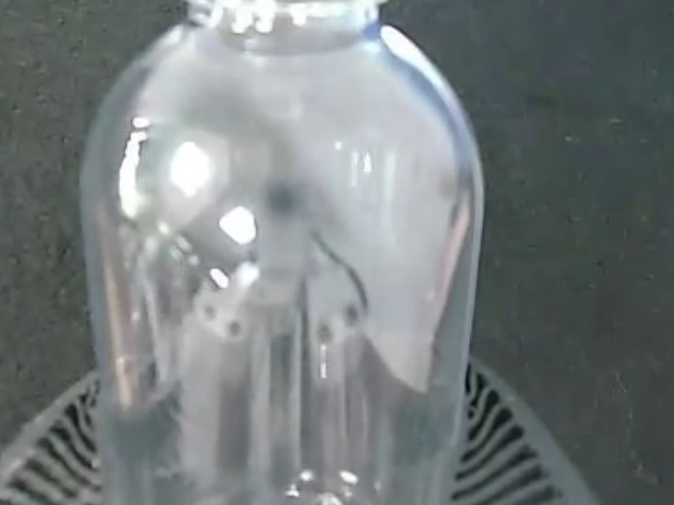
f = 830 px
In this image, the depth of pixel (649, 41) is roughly 24 cm.
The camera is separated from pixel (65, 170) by 25 cm.
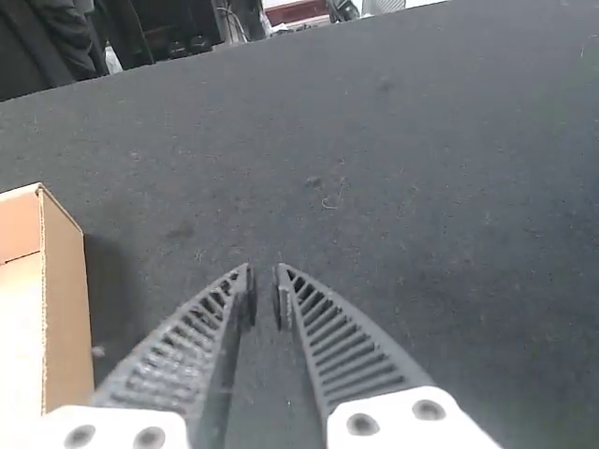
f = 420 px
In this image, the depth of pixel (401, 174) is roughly 27 cm.
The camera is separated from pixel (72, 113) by 33 cm.
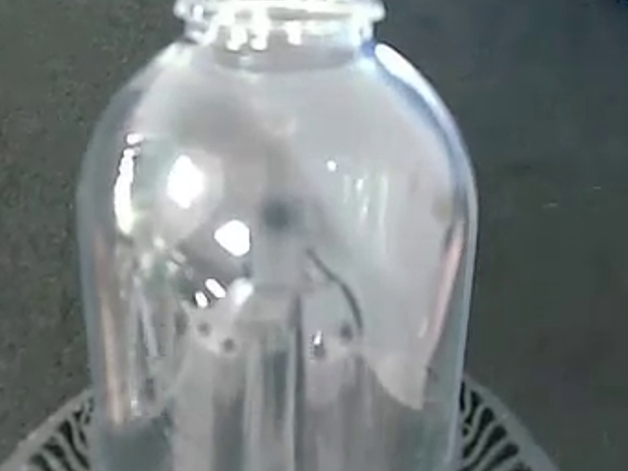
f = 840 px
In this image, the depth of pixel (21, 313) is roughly 25 cm.
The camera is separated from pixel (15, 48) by 29 cm.
